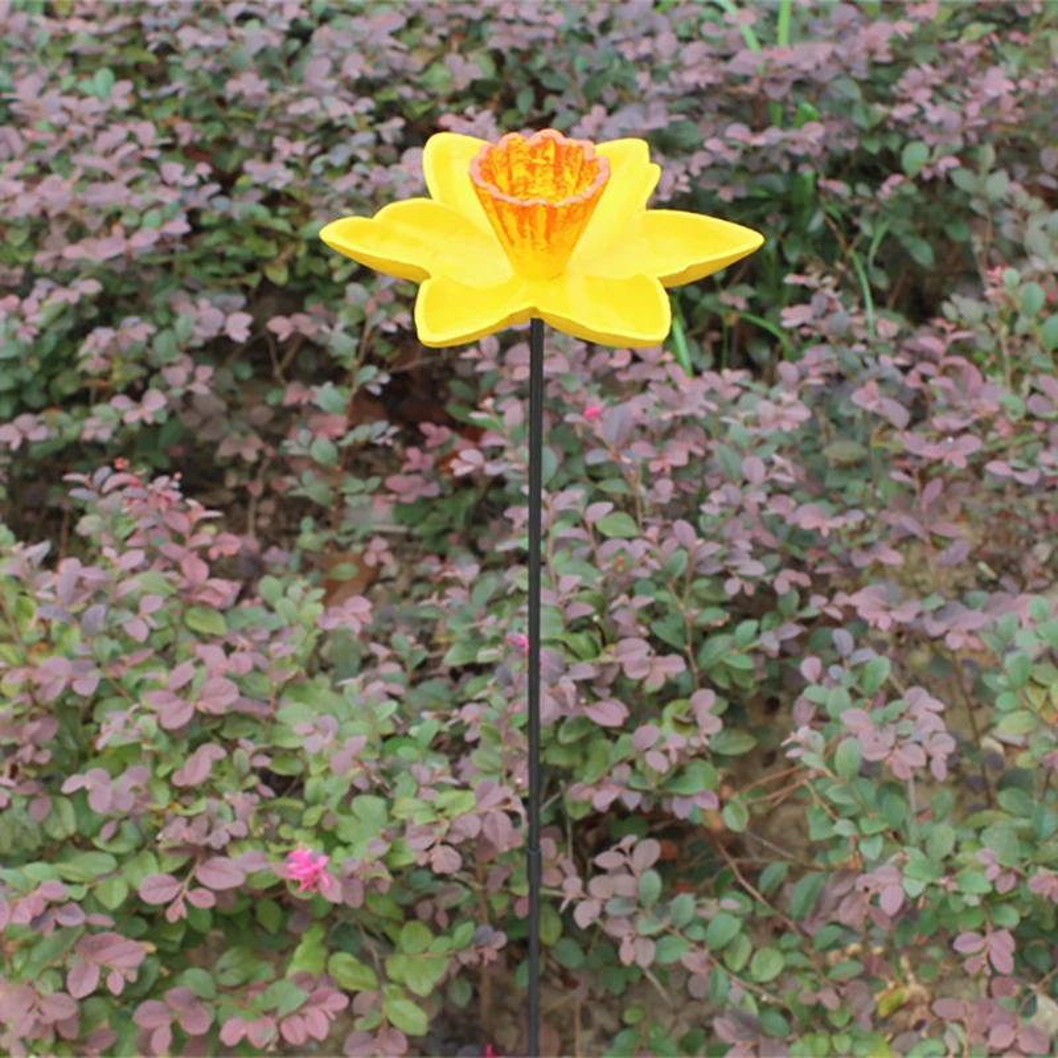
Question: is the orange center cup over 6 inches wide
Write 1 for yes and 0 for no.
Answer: 0

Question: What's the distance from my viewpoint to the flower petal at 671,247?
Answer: 34.6 inches

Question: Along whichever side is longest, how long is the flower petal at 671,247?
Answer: 3.6 inches

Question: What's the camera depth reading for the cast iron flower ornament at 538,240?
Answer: 32.9 inches

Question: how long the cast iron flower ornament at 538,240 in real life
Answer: 7.8 inches

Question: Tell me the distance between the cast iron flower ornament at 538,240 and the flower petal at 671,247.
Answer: 3.0 inches

